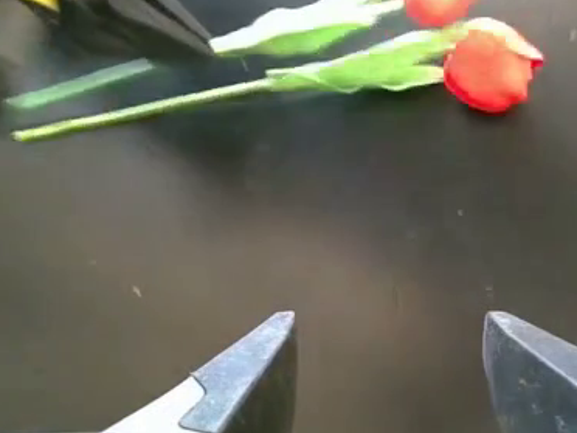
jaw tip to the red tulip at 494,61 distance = 21.0 centimeters
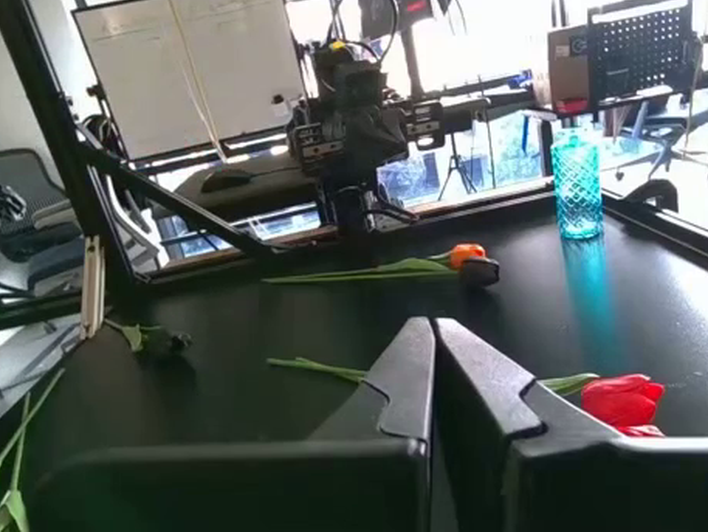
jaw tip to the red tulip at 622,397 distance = 24.6 centimeters
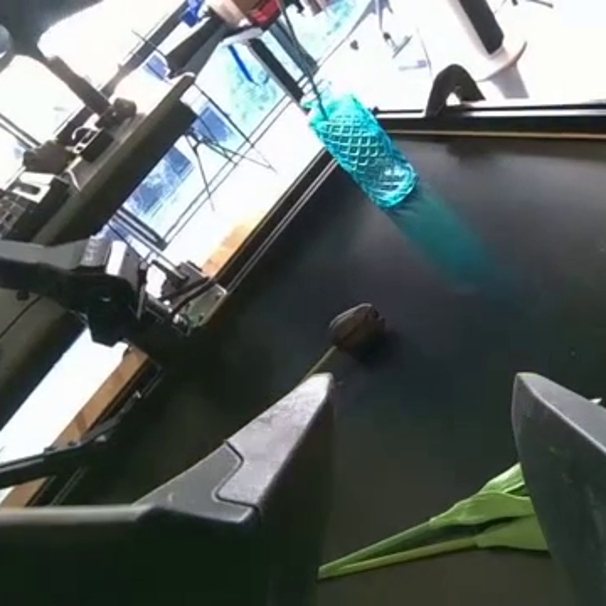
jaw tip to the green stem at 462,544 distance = 23.2 centimeters
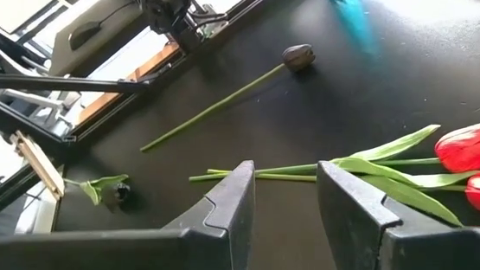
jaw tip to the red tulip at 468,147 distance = 18.8 centimeters
